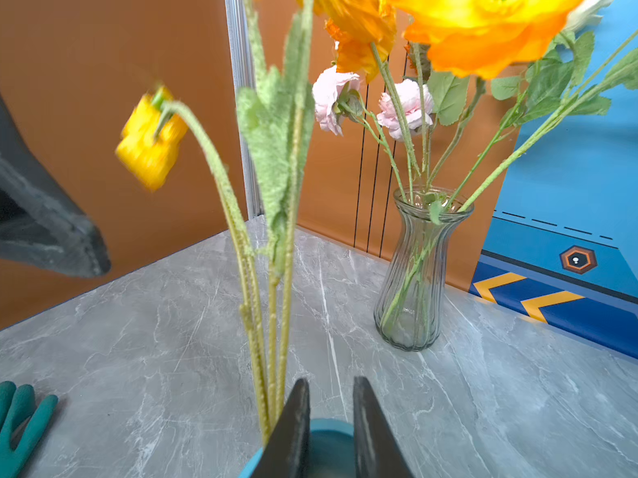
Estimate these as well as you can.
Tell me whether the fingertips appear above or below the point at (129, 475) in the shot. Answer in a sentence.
In the shot, the fingertips are above the point at (129, 475).
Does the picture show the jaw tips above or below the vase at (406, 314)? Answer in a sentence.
The jaw tips appear below the vase at (406, 314) in the picture.
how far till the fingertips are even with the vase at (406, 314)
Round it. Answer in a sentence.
Moving straight along its axis, the tool tip reaches the level of the vase at (406, 314) after 24 centimeters.
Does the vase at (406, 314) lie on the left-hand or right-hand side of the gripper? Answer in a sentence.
From the hand's current position, the vase at (406, 314) is to the right.
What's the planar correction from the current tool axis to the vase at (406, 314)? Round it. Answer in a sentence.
The alignment correction needed for the vase at (406, 314) in gripper coordinates is 11 centimeters right and 19 centimeters down.
